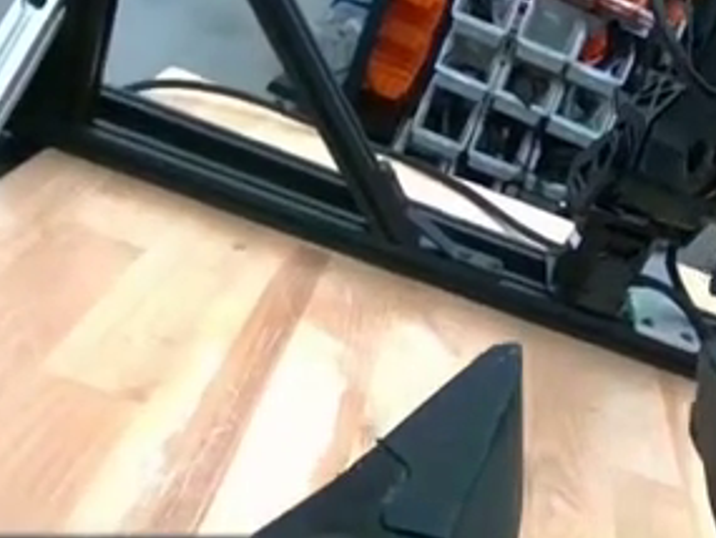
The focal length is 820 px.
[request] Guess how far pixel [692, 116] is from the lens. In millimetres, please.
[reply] It's roughly 424mm from the lens.
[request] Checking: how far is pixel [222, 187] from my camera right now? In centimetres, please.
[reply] Depth: 53.2cm.
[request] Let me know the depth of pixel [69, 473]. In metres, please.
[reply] Pixel [69, 473] sits about 0.345m away.
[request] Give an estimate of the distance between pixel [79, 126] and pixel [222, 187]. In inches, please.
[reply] Roughly 3.6in in a straight line.
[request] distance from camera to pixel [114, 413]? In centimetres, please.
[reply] I'd say 37.6cm.
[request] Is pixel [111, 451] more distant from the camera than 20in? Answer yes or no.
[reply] no
